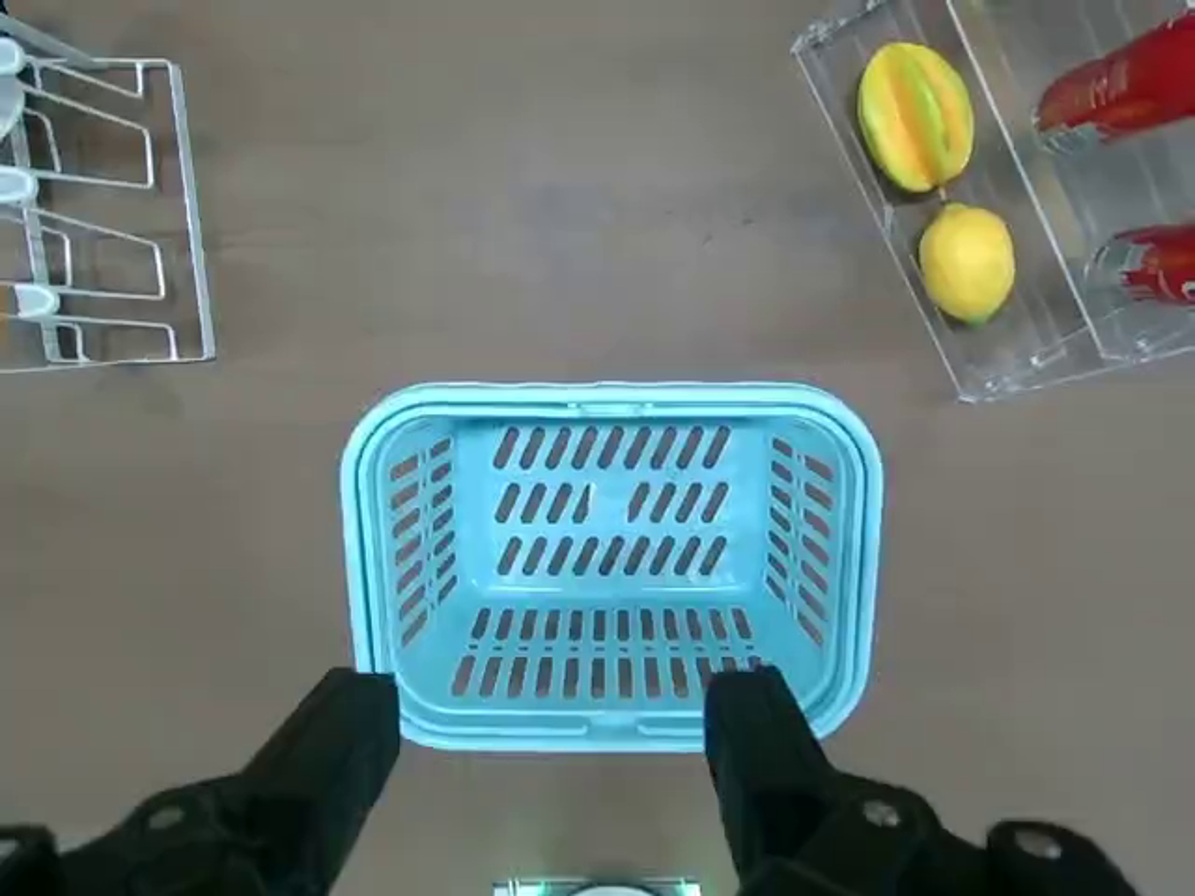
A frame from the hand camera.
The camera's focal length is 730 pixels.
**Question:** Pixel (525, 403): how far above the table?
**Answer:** It's 18.0 centimeters up.

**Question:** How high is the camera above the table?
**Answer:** It's 59.7 centimeters up.

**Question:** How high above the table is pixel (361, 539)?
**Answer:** Its height is 18.0 centimeters.

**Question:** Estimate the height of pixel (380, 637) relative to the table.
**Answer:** It's 17.6 centimeters up.

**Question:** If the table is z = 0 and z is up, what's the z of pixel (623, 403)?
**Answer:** It's 17.8 centimeters up.

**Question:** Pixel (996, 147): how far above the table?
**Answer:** It's 0.0 centimeters up.

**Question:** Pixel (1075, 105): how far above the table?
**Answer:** It's 12.3 centimeters up.

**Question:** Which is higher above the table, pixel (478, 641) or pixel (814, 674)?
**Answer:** Pixel (814, 674) is higher.

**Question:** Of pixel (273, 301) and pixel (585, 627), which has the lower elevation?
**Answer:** Pixel (273, 301) is lower.

